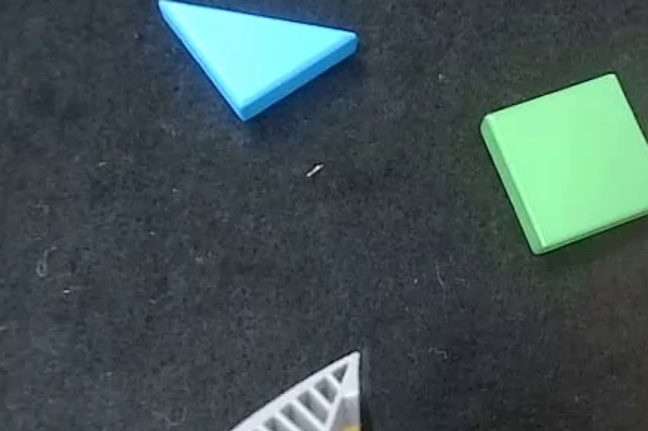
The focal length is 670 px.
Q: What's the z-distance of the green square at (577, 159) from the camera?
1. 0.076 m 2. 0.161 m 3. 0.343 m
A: 2
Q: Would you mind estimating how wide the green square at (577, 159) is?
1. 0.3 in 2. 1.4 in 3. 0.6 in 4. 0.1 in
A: 2
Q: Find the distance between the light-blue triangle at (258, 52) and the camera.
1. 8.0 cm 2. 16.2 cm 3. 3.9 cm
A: 2
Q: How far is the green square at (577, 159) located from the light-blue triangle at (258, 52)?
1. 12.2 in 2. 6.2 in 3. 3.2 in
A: 3
